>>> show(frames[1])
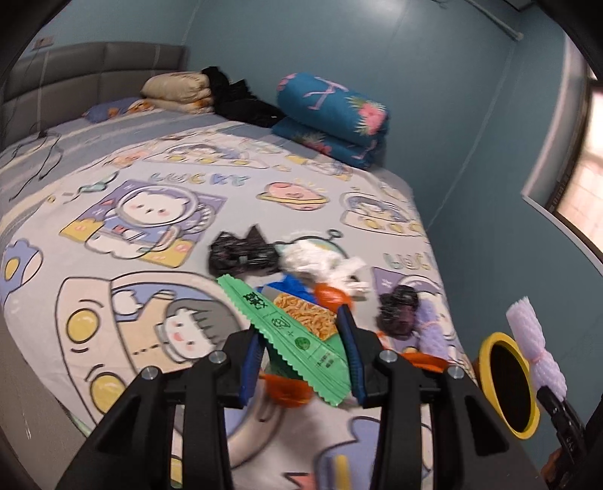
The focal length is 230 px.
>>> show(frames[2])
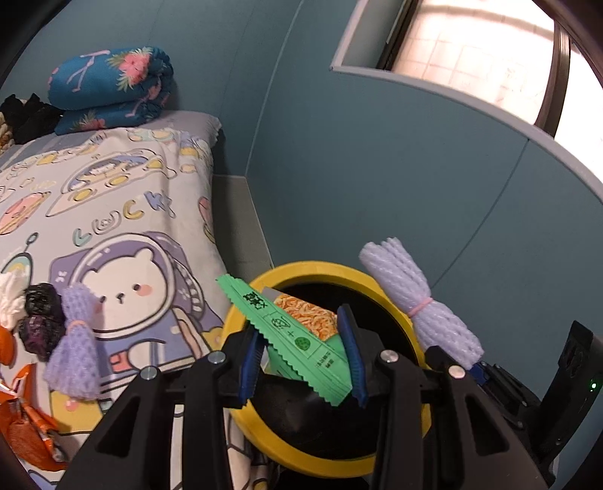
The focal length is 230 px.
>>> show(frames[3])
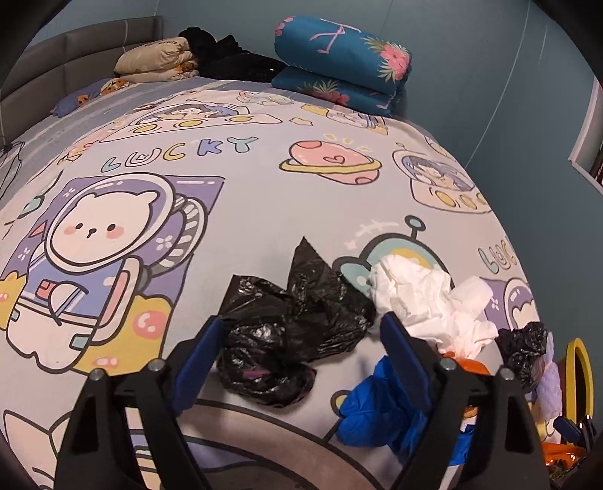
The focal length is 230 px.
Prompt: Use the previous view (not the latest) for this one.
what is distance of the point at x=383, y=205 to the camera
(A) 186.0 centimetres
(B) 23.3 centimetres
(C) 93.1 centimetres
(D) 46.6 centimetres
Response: D

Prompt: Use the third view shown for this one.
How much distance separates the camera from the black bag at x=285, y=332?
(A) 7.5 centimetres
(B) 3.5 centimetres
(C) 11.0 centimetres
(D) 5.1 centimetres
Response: C

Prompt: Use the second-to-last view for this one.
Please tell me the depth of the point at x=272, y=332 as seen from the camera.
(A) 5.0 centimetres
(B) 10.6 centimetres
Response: B

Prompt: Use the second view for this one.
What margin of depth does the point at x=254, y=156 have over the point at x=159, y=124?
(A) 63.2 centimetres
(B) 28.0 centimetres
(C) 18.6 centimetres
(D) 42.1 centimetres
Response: A

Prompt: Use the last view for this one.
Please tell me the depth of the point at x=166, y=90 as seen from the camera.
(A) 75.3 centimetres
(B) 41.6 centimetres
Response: A

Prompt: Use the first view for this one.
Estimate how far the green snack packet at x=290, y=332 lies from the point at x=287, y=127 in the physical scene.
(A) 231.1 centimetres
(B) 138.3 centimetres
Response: B

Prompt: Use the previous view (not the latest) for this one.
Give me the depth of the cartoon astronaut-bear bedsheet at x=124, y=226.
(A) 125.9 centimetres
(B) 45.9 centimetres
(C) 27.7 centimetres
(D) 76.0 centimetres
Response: C

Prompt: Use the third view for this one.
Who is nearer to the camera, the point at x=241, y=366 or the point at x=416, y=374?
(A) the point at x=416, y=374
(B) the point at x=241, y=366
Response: A

